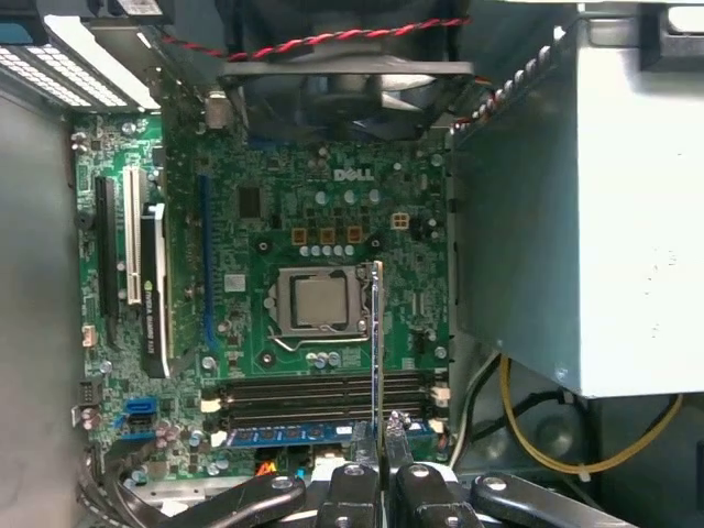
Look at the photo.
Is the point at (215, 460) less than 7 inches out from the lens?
no
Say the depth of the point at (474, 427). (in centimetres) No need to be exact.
32 centimetres
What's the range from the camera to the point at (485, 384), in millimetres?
315 millimetres
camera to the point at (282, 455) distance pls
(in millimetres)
280 millimetres
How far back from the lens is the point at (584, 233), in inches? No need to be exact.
6 inches
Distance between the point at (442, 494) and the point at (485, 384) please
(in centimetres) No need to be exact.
23 centimetres
